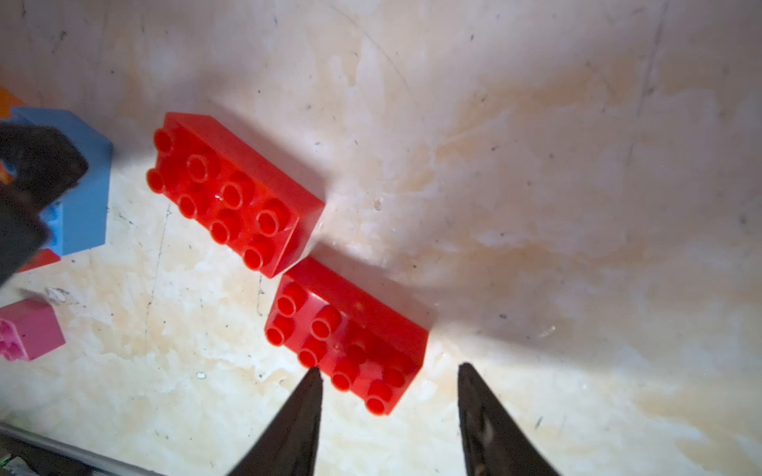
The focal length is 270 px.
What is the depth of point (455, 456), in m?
0.13
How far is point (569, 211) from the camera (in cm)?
9.2
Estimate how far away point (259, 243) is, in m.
0.10
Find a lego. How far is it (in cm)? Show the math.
Pixel: (258, 212)
Edges: (202, 225), (258, 153)
Apparent size = √((258 − 202)² + (225 − 153)²) = 91 px
Actual size ≈ 3.5 cm
Distance from the camera = focal length × actual size ÷ apparent size = 270 × 3.5 ÷ 91 = 10.4 cm
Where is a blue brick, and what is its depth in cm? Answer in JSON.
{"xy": [75, 217], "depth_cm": 14.1}
